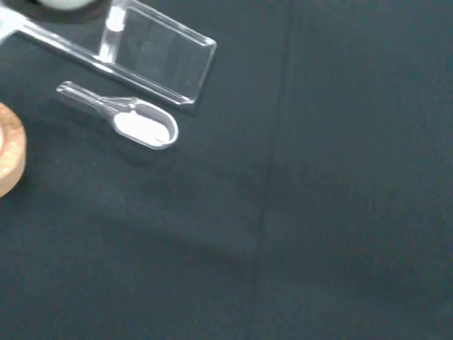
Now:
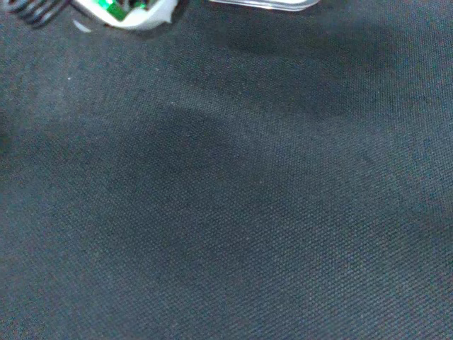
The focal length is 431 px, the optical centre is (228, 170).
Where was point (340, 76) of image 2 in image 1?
[162, 180]
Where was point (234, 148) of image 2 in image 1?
[117, 202]
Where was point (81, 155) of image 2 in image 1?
[60, 195]
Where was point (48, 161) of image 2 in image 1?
[47, 195]
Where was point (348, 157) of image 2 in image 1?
[156, 213]
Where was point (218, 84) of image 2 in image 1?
[116, 174]
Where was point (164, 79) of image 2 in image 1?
[95, 168]
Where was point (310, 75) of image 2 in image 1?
[151, 177]
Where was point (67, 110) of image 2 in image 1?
[55, 174]
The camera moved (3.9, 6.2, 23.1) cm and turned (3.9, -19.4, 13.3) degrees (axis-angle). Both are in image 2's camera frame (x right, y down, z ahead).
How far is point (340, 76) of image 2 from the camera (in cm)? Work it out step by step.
Same point in image 1: (162, 180)
Lens distortion: small
Corrected for the turn = (162, 180) rotated by (-3.9, 19.4, -13.3) degrees = (316, 208)
Parallax in y = 208 − 76 = 132 px
Pixels from centre = 208 − 170 = 38 px
Depth = (focal length × move down − pixels from centre × move ahead) / parallax = (431 × 6.2 − 38 × 23.1) / 132 = (2672.2 − 877.8) / 132 = 1794.4 / 132 = 13.6 cm
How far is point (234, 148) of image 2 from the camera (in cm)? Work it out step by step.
Same point in image 1: (117, 202)
Lens distortion: small
Corrected for the turn = (117, 202) rotated by (-3.9, 19.4, -13.3) degrees = (277, 238)
Parallax in y = 238 − 148 = 90 px
Pixels from centre = 238 − 170 = 68 px
Depth = (focal length × move down − pixels from centre × move ahead) / parallax = (431 × 6.2 − 68 × 23.1) / 90 = (2672.2 − 1570.8) / 90 = 1101.4 / 90 = 12.2 cm
